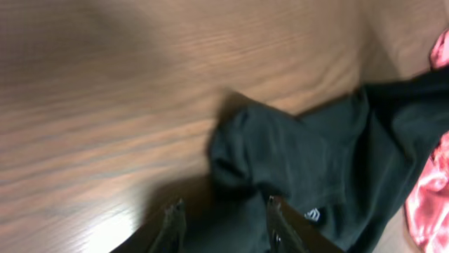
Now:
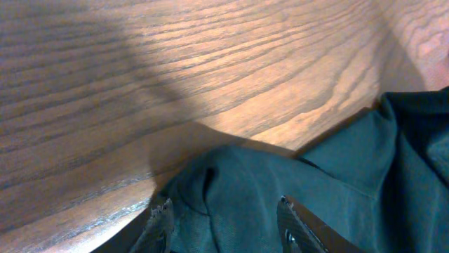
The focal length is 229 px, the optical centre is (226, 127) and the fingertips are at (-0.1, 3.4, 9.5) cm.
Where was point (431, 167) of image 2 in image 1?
[392, 137]
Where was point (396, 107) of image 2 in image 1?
[370, 94]
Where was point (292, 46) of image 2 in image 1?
[296, 45]
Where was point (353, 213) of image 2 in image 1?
[329, 160]
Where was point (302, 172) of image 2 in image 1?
[299, 129]
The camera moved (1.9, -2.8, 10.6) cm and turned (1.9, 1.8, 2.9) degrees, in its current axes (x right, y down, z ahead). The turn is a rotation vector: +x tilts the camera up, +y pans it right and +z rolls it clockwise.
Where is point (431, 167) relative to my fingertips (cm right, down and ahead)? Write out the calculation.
In image 1: (392, 137)
Lens distortion: small
With the camera's turn undone = (392, 137) rotated by (-1.9, -1.8, -2.9) degrees = (382, 136)
Shift in x = 382 - 431 = -49 px
Pixels from centre = 382 - 226 = 156 px
Depth = (focal length × move right - pixels from centre × move ahead) / shift = (229 × 1.9 - 156 × 10.6) / (-49) = (435.1 - 1653.6) / (-49) = -1218.5 / (-49) = 24.9 cm
Right of the camera ≈ 22.7 cm
Down from the camera ≈ 4.5 cm
From the fingertips = (right, down, depth) - fingertips = (22.7, 4.5, 24.9) - (-0.1, 3.4, 9.5) = (22.8, 1.1, 15.4) cm
Would closing now pinch that exact spot? no
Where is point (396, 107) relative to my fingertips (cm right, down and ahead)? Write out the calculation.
In image 1: (370, 94)
Lens distortion: small
With the camera's turn undone = (370, 94) rotated by (-1.9, -1.8, -2.9) degrees = (358, 95)
Shift in x = 358 - 396 = -38 px
Pixels from centre = 358 - 226 = 132 px
Depth = (focal length × move right - pixels from centre × move ahead) / shift = (229 × 1.9 - 132 × 10.6) / (-38) = (435.1 - 1399.2) / (-38) = -964.1 / (-38) = 25.4 cm
Right of the camera ≈ 19.2 cm
Down from the camera ≈ -2.2 cm
From the fingertips = (right, down, depth) - fingertips = (19.2, -2.2, 25.4) - (-0.1, 3.4, 9.5) = (19.3, -5.6, 15.9) cm
Would closing now pinch that exact spot? no
